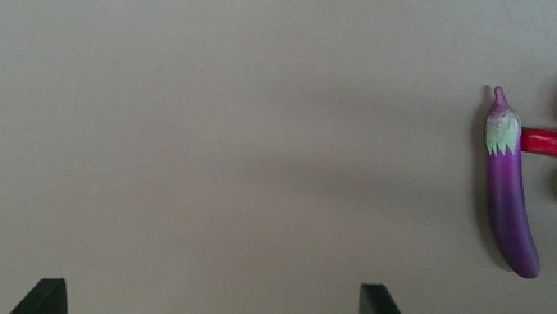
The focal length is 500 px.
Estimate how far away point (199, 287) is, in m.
0.66
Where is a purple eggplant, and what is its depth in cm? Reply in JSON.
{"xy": [503, 126], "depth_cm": 56.5}
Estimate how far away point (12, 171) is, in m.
0.62
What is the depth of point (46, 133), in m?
0.61
